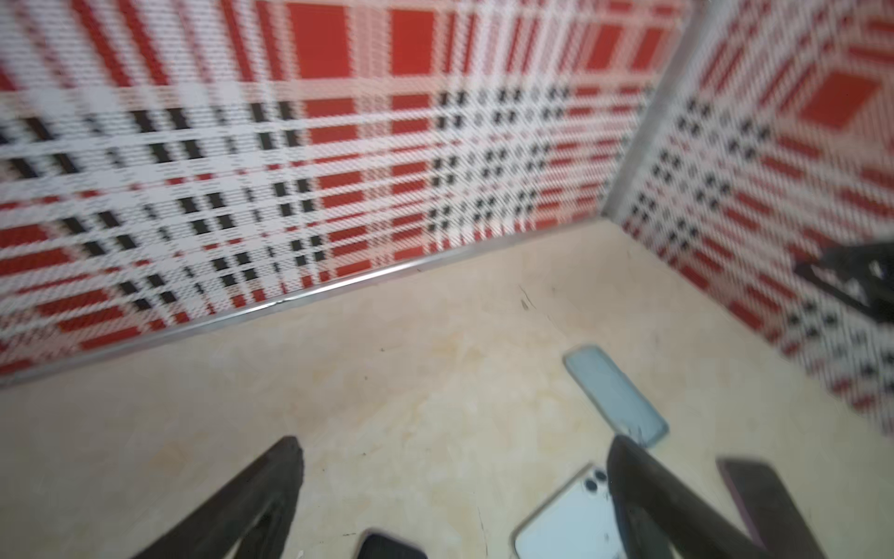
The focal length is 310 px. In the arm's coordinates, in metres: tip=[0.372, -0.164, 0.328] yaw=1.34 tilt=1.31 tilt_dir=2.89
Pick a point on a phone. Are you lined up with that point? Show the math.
Phone: pixel (569, 528)
Where the gripper would land if it went straight down: below the picture
Error right in the picture ~ 0.156 m
Error up in the picture ~ 0.051 m
Picture right, in the arm's axes = (cos(yaw), sin(yaw)) = (cos(1.34), sin(1.34)) = (0.229, 0.973)
Picture up, in the arm's axes = (-sin(yaw), cos(yaw)) = (-0.973, 0.229)
Move = error right * picture right + error up * picture up = 0.156 * (0.229, 0.973) + 0.051 * (-0.973, 0.229) = (-0.014, 0.163) m
Goal = tip + move = (0.372, -0.164) + (-0.014, 0.163) = (0.358, -0.001) m
Length of the move = sqrt((-0.014)**2 + 0.163**2) = 0.164 m
Lined up (within 0.02 m)? 0.164 >= 0.02, so no
